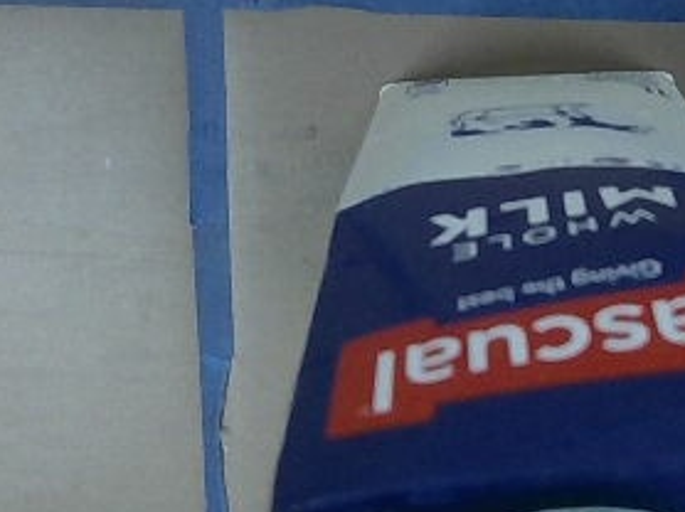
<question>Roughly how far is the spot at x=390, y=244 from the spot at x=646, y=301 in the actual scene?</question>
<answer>~46 mm</answer>
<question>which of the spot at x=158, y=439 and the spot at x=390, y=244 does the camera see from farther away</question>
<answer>the spot at x=158, y=439</answer>
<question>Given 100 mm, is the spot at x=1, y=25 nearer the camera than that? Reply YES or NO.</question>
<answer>NO</answer>
